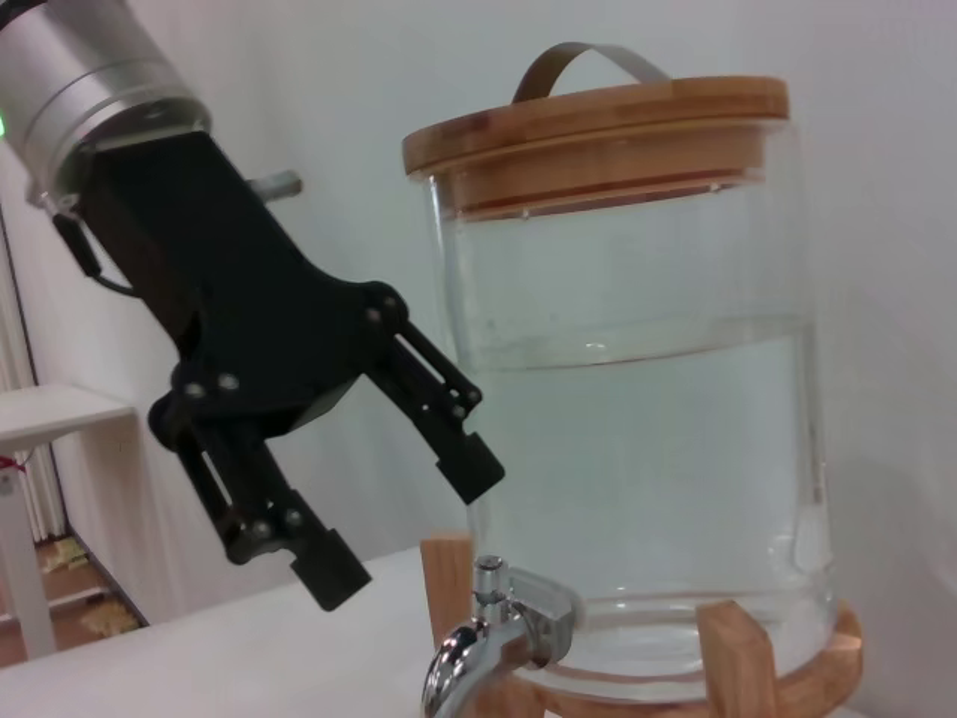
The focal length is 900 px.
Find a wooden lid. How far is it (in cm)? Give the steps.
Pixel: (622, 111)
Edges: (403, 147), (785, 90)
Span in pixels = sqrt((785 - 403)**2 + (147 - 90)**2) = 386 px
True span ~ 14.1 cm
Distance = focal length * true span / span in pixels = 900 * 14.1 / 386 = 32.9 cm
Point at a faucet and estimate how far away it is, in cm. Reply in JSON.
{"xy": [527, 614], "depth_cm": 34.8}
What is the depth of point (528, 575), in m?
0.352
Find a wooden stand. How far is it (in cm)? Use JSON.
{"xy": [745, 688], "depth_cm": 30.5}
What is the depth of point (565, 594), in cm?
35.1
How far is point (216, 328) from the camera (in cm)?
27.6
